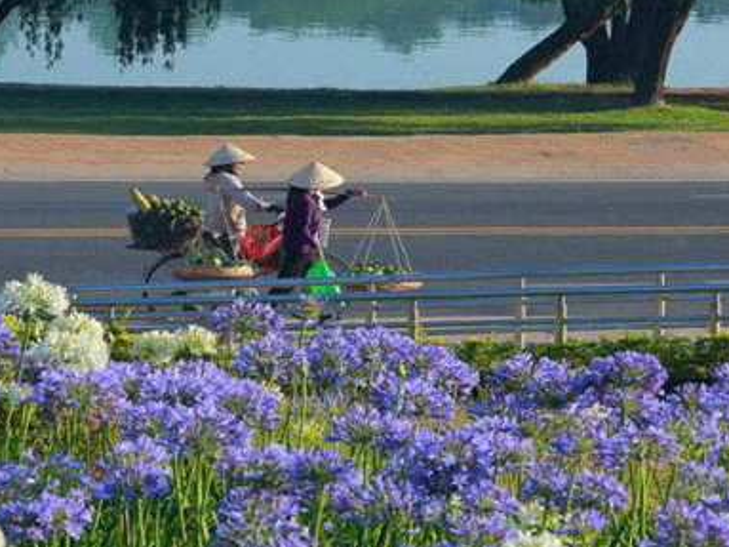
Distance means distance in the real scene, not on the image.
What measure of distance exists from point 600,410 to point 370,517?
91.0 inches

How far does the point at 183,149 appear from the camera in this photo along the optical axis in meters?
60.8

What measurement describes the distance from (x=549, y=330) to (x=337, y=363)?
1889 cm

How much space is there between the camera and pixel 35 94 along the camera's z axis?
7970 cm

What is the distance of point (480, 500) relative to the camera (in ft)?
46.0

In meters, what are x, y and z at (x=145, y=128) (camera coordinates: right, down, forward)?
(-3.11, -2.06, 68.39)

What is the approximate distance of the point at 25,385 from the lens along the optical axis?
18.6m

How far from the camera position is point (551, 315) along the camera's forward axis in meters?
40.5

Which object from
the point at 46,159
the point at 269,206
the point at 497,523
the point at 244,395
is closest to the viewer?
the point at 497,523

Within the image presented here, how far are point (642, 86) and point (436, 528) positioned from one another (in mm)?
63588

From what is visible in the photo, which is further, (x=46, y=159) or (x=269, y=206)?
(x=46, y=159)

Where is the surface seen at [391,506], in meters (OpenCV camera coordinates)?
(0.08, 0.69, 14.34)

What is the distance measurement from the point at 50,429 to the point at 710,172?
134ft

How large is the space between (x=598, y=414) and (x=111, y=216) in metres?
35.4

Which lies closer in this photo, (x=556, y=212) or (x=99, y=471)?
(x=99, y=471)

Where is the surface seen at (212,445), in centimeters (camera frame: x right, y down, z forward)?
(-48, 54, 1507)

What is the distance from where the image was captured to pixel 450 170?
5935 centimetres

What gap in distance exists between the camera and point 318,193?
3672cm

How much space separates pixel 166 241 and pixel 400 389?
20445 mm

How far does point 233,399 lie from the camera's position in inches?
633

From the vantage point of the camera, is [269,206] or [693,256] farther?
[693,256]

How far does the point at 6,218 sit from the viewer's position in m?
50.8

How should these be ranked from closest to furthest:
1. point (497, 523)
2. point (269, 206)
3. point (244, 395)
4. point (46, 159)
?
point (497, 523), point (244, 395), point (269, 206), point (46, 159)
